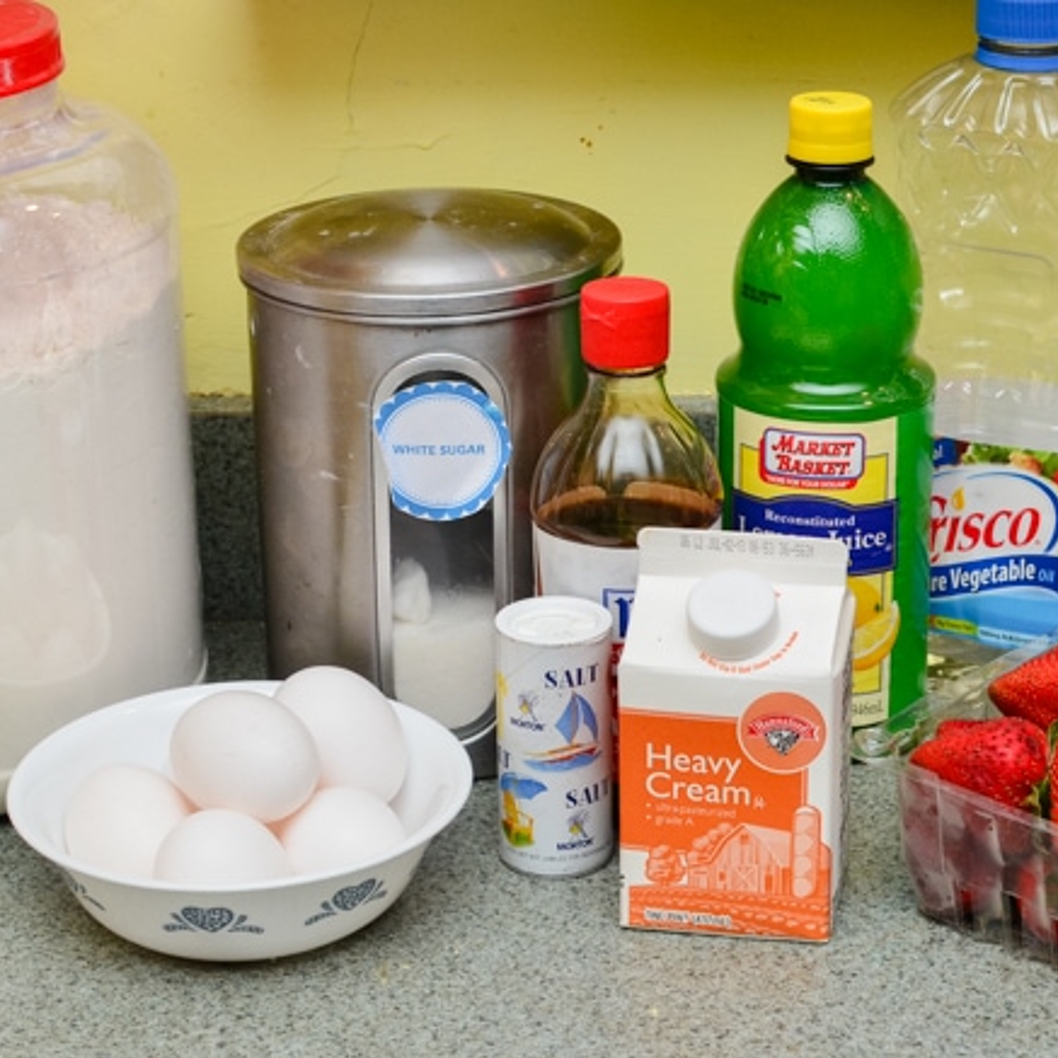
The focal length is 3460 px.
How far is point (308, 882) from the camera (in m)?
1.141
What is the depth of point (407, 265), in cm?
123.5
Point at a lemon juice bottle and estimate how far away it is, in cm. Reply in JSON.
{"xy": [838, 398], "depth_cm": 124.4}
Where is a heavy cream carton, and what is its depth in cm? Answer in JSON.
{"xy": [734, 734], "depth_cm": 115.6}
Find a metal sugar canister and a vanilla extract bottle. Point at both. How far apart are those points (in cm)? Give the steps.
Metal sugar canister: pixel (412, 427), depth ≈ 124.5 cm
Vanilla extract bottle: pixel (618, 456), depth ≈ 123.9 cm
Offset in the image plane ≈ 7.5 cm
Depth offset = 124.5 - 123.9 = 0.6 cm
Total distance = sqrt(offset in the image plane^2 + depth offset^2) = sqrt(7.5^2 + 0.6^2) = 7.5 cm
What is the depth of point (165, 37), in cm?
136.1
